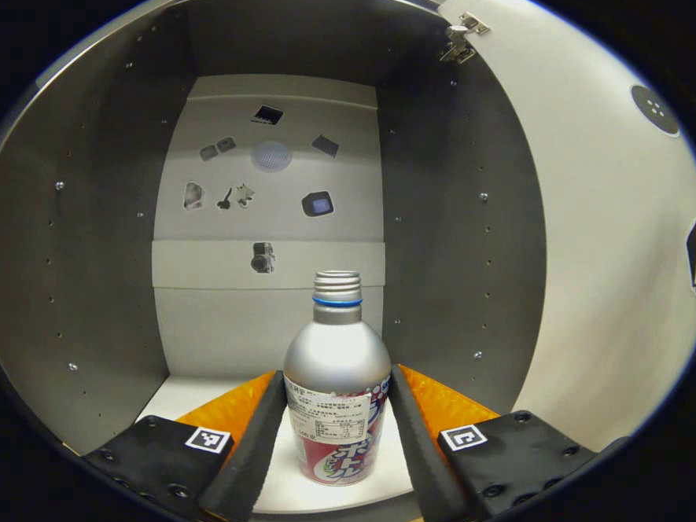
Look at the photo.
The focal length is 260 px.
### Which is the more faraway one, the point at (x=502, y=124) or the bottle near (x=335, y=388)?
I'd go with the point at (x=502, y=124).

